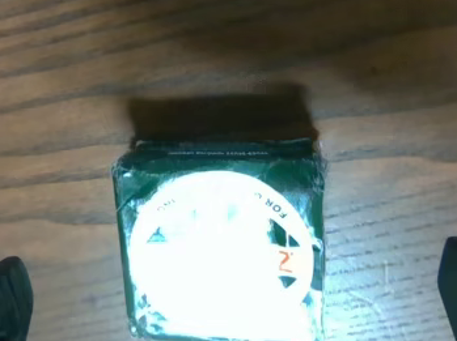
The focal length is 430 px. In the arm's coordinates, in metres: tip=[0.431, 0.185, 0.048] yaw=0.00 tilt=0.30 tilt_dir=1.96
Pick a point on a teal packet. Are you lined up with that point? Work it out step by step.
Teal packet: pixel (220, 221)
Going straight down, the gripper lands at: (235, 236)
Gap right in the picture ≈ -0.004 m
Gap up in the picture ≈ 0.004 m
Picture right, in the arm's axes = (cos(yaw), sin(yaw)) = (cos(0.00), sin(0.00)) = (1.000, 0.000)
Picture up, in the arm's axes = (-sin(yaw), cos(yaw)) = (0.000, 1.000)
Move = gap right * picture right + gap up * picture up = -0.004 * (1.000, 0.000) + 0.004 * (0.000, 1.000) = (-0.004, 0.004) m
New position = tip + move = (0.431, 0.185) + (-0.004, 0.004) = (0.427, 0.189) m
Distance to move = sqrt((-0.004)^2 + 0.004^2) = 0.006 m
Lined up (within 0.02 m)? 0.006 < 0.02, so yes
